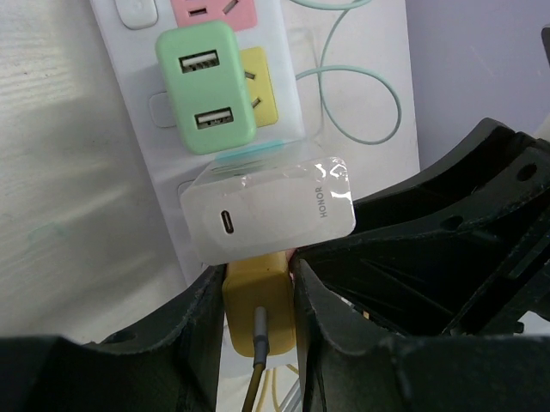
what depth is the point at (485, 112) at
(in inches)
22.2 in
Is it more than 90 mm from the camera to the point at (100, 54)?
Yes
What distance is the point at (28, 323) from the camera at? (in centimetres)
14.0 cm
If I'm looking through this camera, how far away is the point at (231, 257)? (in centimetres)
11.3 cm
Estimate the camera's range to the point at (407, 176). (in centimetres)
55.4 cm
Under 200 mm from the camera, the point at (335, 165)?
Yes
